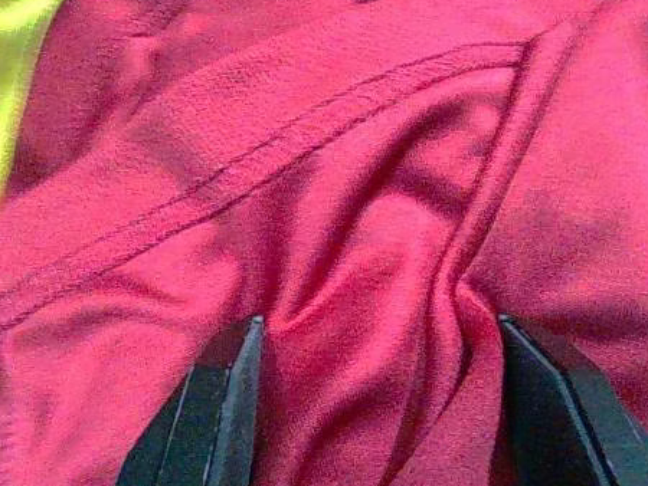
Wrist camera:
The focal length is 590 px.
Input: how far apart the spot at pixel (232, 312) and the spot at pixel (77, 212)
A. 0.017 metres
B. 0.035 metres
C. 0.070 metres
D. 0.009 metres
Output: B
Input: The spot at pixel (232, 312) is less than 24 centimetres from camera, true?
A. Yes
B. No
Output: A
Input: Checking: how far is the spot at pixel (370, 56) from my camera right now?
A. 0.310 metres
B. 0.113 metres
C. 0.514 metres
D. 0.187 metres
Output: B
